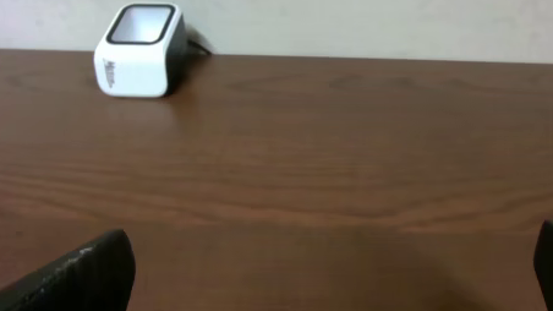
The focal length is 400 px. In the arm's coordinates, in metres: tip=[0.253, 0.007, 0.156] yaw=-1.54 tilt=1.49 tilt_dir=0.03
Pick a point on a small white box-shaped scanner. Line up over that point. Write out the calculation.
Small white box-shaped scanner: pixel (140, 52)
Where the gripper would land: below the image
Error right in the image ≈ -0.219 m
Error up in the image ≈ 0.377 m
Image right, in the arm's axes = (cos(yaw), sin(yaw)) = (cos(-1.54), sin(-1.54)) = (0.031, -1.000)
Image up, in the arm's axes = (-sin(yaw), cos(yaw)) = (1.000, 0.031)
Move = error right × image right + error up × image up = -0.219 × (0.031, -1.000) + 0.377 × (1.000, 0.031) = (0.370, 0.231) m
New position = tip + move = (0.253, 0.007) + (0.370, 0.231) = (0.623, 0.238) m
Distance to move = √(0.370² + 0.231²) = 0.436 m
Lined up to begin with (within 0.02 m)? 0.436 ≥ 0.02, so no
